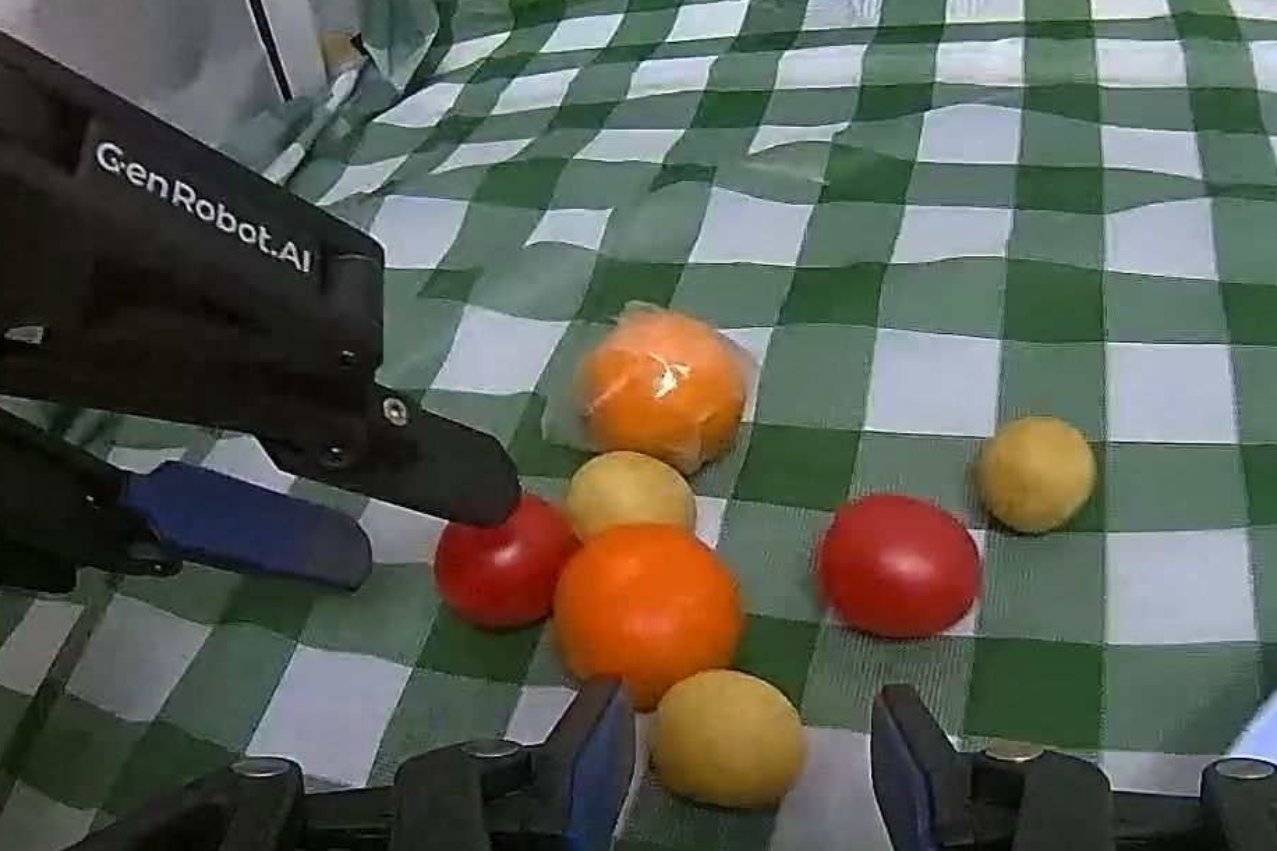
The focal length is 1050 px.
(1) Suppose the wrist-camera picture is spun 180 degrees. Of the red fruit at pixel (501, 559) or the yellow fruit at pixel (729, 737), which ends up closer to the image's bottom?
Solution: the red fruit
(2) Seen from the camera, does reaching the red fruit at pixel (501, 559) from its right put the hand between the yellow fruit at pixel (729, 737) and the red fruit at pixel (501, 559)?
Solution: yes
(3) If a gripper meant to grasp the rightmost of the red fruit at pixel (501, 559) or the yellow fruit at pixel (729, 737) in the image slipped onto the other one, which did it end up grasping?
Solution: the red fruit
